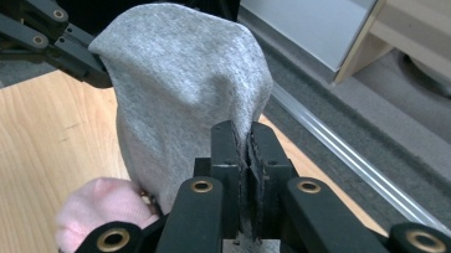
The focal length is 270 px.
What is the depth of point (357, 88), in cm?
142.3
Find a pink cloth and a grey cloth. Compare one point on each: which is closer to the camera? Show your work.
Pink cloth: at (106, 201), depth ≈ 18.7 cm
Grey cloth: at (183, 58), depth ≈ 13.2 cm
Comparison: 13.2 < 18.7
Closer to the camera: grey cloth
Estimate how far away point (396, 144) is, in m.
1.209
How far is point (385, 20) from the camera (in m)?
1.119
